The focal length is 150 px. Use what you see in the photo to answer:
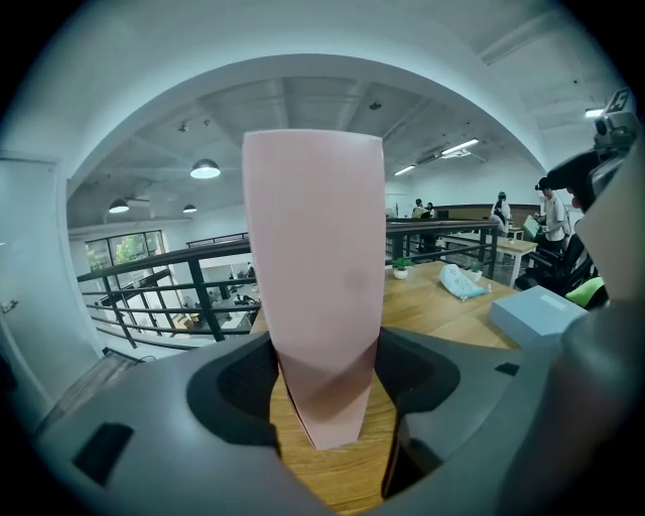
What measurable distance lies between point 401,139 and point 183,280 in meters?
9.868

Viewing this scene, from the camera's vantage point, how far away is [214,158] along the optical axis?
3514mm

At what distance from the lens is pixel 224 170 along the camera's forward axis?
174.27 inches

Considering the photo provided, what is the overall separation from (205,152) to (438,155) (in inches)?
259.60

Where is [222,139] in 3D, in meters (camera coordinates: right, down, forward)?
(-2.546, -2.942, 2.843)

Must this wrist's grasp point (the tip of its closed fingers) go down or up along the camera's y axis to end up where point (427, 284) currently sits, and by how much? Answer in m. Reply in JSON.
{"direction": "down", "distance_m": 0.064}

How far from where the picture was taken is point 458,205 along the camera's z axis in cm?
417.8

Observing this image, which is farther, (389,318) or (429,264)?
(429,264)

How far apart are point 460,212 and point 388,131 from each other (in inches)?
143.21

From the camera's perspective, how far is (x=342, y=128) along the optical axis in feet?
10.903

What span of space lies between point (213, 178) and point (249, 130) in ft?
10.206

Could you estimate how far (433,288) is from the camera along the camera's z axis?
52.3 cm

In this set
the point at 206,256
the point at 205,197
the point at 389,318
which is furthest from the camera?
the point at 205,197

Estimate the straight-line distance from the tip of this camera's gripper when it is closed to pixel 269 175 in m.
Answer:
0.106

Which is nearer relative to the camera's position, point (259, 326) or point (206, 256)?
point (259, 326)

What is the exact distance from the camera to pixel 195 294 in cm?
563.1

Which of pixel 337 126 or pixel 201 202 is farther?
pixel 201 202

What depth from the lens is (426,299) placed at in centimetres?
46.2

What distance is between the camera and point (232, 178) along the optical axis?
16.225 feet

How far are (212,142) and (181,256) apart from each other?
405.1 cm

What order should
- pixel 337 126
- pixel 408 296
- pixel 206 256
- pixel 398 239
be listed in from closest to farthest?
1. pixel 408 296
2. pixel 206 256
3. pixel 398 239
4. pixel 337 126

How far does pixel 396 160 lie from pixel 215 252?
6821mm

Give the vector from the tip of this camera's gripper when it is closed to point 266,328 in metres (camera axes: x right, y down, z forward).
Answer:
(-0.173, 0.153, 0.292)

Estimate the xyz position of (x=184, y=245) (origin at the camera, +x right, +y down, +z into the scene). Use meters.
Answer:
(-6.423, -0.522, 5.626)

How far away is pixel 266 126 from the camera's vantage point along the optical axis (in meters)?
2.934

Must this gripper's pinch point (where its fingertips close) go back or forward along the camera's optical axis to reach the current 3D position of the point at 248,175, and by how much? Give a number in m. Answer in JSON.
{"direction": "back", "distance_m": 0.064}

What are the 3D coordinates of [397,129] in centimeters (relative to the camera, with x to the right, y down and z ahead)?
(194.3, -336.0, 310.0)
